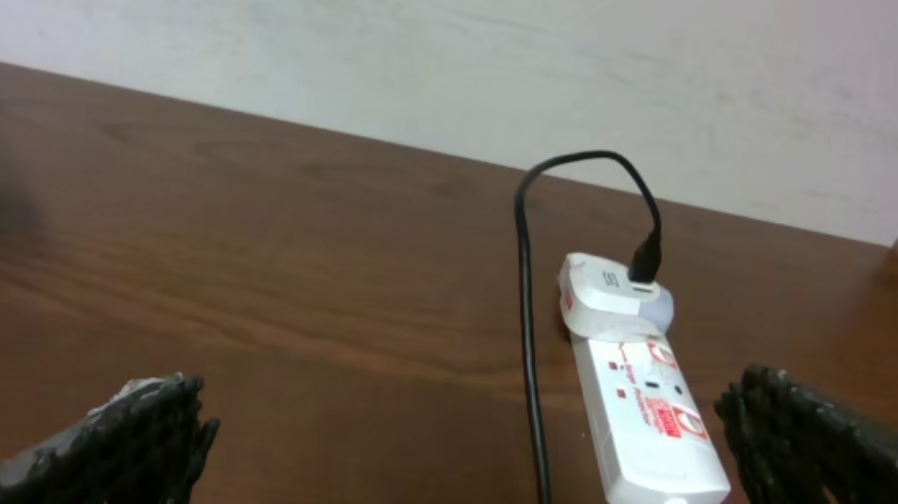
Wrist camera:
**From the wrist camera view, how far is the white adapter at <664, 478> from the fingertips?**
Approximately 21.8cm.

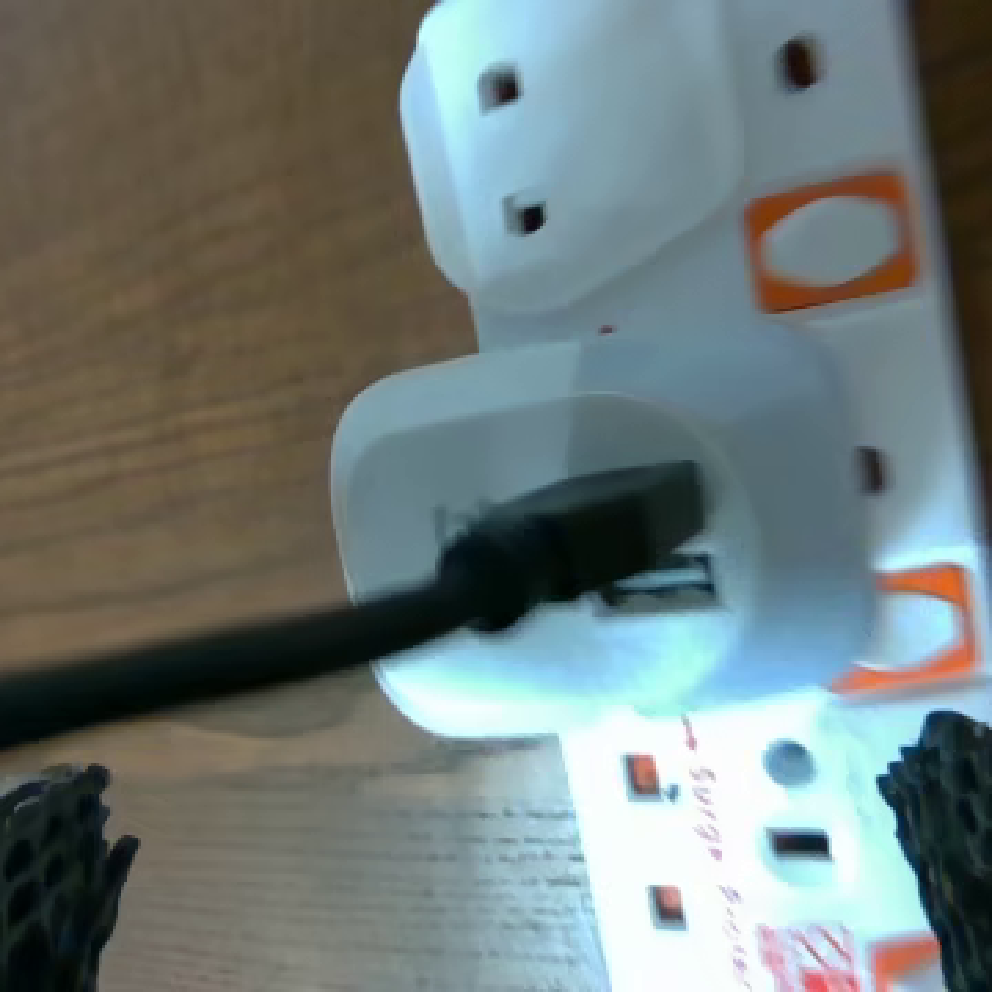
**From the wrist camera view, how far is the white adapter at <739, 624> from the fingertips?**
Approximately 3.6cm.

